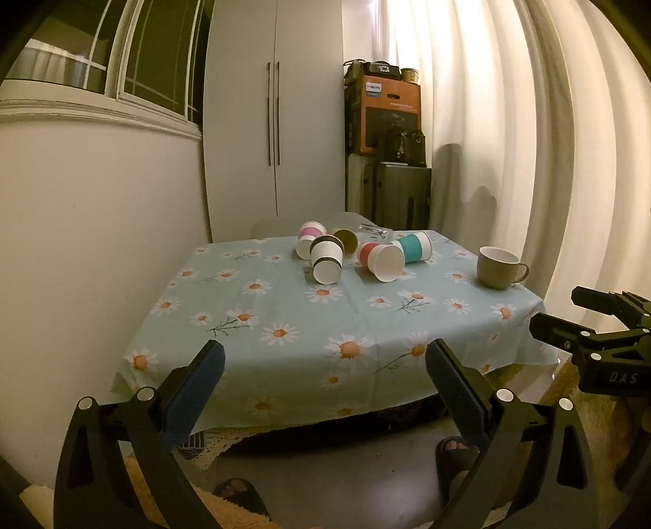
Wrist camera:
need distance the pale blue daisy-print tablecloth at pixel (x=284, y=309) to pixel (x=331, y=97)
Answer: 167.6 cm
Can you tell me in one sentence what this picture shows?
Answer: Black gripper jaws are in front of a table with a floral cloth, holding several striped cups and a mug, with a tall pale cupboard and light curtains behind.
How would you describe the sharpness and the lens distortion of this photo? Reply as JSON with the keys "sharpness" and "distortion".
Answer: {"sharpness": "mostly clear", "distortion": "wide-angle, with bending towards the edges"}
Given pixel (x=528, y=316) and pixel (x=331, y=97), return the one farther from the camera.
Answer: Pixel (x=331, y=97)
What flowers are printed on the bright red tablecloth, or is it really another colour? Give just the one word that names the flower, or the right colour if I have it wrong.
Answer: Blue
